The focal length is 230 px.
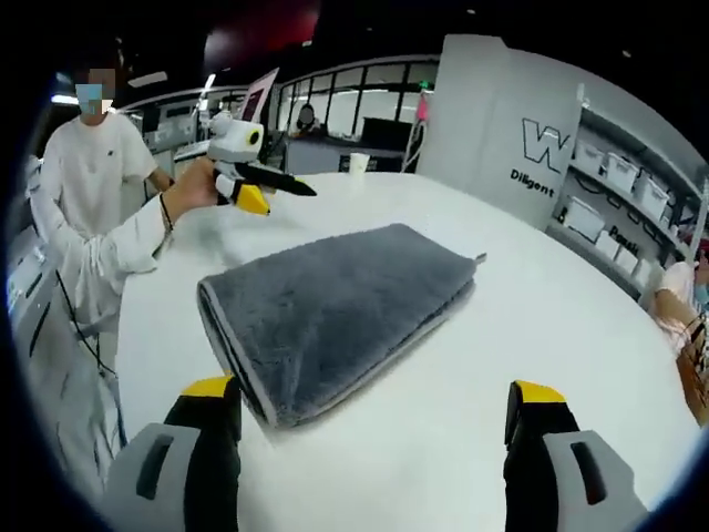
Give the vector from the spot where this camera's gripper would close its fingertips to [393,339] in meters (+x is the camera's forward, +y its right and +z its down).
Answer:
(0.076, 0.012, 0.000)

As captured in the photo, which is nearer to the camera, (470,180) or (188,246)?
(188,246)

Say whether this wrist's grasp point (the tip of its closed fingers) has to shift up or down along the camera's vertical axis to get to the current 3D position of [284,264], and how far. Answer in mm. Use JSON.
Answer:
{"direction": "up", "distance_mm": 70}

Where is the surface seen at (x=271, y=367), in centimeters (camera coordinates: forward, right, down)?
(15.9, -7.3, 6.9)

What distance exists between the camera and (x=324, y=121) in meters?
4.43

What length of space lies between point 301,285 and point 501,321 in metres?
0.26

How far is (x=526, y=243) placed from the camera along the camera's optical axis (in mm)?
592

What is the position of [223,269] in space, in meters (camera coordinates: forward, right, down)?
(0.273, -0.195, -0.010)

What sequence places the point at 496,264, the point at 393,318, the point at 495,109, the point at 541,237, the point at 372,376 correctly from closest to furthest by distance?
the point at 372,376 < the point at 393,318 < the point at 496,264 < the point at 541,237 < the point at 495,109

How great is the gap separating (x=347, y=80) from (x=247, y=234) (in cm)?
517.9

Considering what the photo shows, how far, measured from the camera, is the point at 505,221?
0.74m

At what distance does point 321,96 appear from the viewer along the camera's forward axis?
421.1cm

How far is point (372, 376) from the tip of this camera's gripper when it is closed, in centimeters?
7.2

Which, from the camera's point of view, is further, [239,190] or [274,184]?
[274,184]

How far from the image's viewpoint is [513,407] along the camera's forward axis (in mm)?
80

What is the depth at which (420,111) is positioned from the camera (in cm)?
217.4

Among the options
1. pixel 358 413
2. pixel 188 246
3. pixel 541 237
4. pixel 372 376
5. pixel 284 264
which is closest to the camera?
pixel 358 413

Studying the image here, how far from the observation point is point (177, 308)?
20.3 centimetres

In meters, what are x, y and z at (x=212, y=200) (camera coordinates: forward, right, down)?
(0.300, -0.249, -0.124)

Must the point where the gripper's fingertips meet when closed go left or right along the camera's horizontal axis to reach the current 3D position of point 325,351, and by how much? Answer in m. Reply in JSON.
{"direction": "left", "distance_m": 0.045}

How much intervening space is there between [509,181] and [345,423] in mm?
2741

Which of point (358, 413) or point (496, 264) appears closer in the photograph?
point (358, 413)

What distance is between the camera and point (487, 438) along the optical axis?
0.15m

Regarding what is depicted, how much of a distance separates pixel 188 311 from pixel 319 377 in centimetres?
17.4

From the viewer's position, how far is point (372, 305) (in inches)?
9.16

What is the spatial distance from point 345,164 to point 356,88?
292.8cm

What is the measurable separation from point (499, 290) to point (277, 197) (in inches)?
20.54
